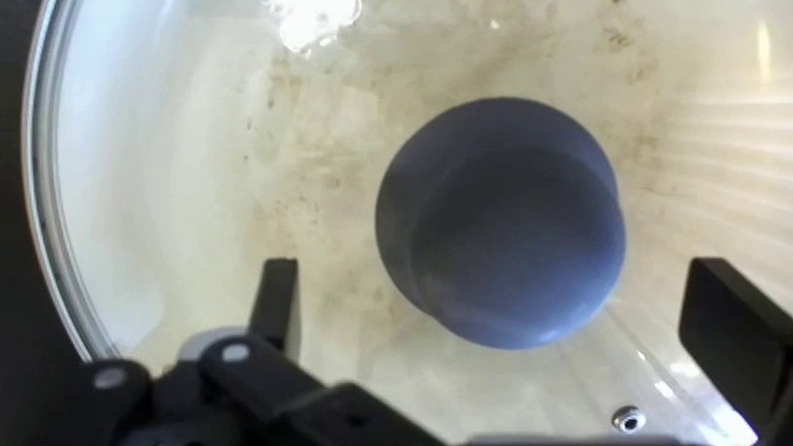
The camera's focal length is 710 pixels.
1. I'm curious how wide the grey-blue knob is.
62 mm
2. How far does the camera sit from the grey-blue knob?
168 mm
